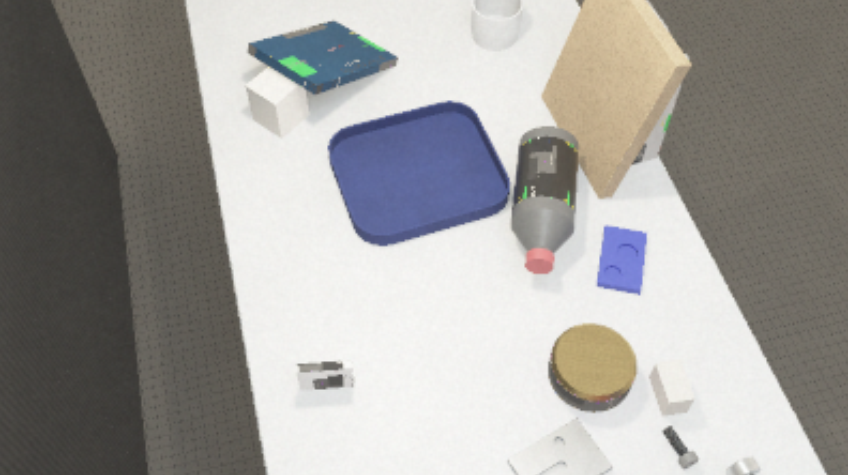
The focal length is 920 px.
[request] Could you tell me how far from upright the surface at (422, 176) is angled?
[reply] ~90 deg.
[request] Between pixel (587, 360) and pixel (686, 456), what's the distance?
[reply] ~12.6 cm.
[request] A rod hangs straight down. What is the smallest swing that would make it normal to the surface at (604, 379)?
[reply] ~0 deg.
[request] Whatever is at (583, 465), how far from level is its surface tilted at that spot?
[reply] ~0 deg.
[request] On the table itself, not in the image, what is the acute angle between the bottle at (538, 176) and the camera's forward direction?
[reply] ~8 deg.
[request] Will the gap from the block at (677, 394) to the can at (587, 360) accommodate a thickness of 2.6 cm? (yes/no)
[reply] No.
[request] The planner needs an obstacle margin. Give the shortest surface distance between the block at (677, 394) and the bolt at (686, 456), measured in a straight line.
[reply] ~1.5 cm.
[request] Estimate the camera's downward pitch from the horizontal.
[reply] ~56 deg.
